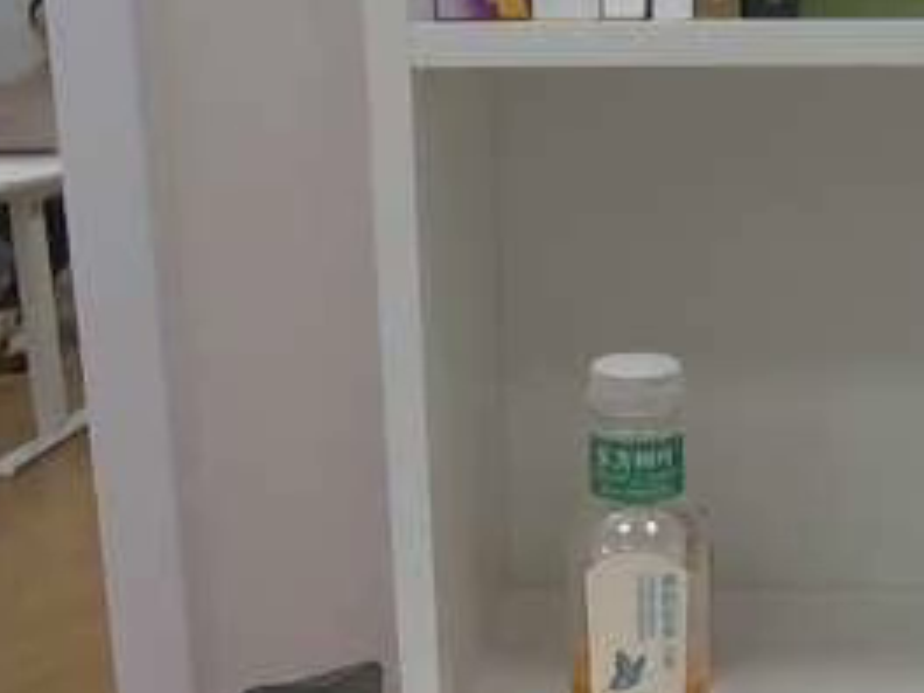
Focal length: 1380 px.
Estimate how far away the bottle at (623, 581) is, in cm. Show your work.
Physical span ≈ 5.7 cm
Endpoints: (575, 581), (708, 581)
Span in pixels = 708 - 575 = 133 px
Distance = focal length × physical span / span in pixels = 1380 × 5.7 / 133 = 59.1 cm
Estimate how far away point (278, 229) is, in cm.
83.5
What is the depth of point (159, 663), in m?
0.899
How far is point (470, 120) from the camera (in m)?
0.719
